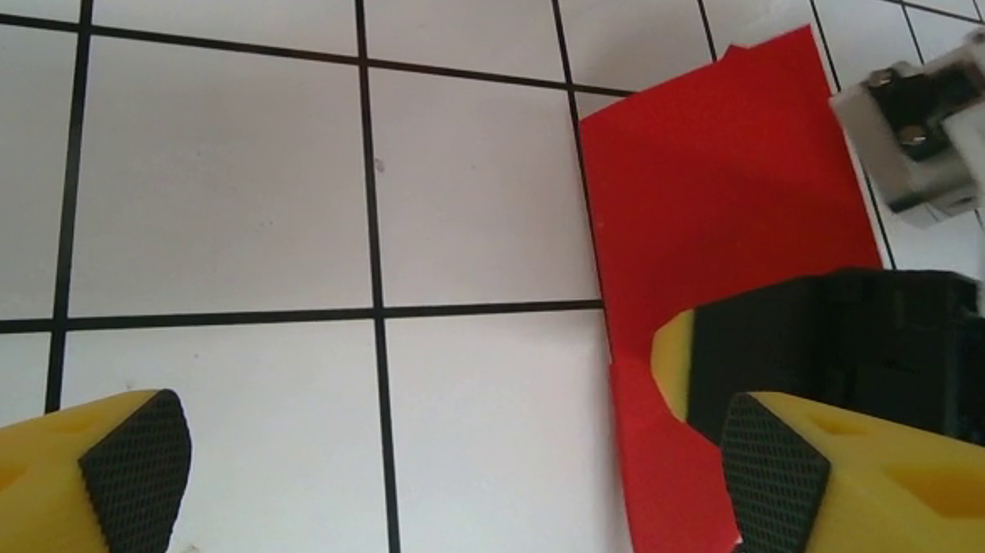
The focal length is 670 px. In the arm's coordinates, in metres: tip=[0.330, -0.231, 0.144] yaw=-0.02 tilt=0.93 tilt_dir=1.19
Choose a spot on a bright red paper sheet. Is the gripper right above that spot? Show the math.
Bright red paper sheet: at (692, 193)
Spot straight below the gripper: (264, 437)
Offset right in the image ≈ 0.135 m
Offset up in the image ≈ 0.086 m
Image right, in the arm's axes = (cos(yaw), sin(yaw)) = (cos(-0.02), sin(-0.02)) = (1.000, -0.020)
Image up, in the arm's axes = (-sin(yaw), cos(yaw)) = (0.020, 1.000)
Move = offset right · image right + offset up · image up = 0.135 · (1.000, -0.020) + 0.086 · (0.020, 1.000) = (0.137, 0.083) m
Goal = tip + move = (0.330, -0.231) + (0.137, 0.083) = (0.467, -0.148) m
Length of the move = √(0.137² + 0.083²) = 0.160 m
Lined up (within 0.02 m)? 0.160 ≥ 0.02, so no
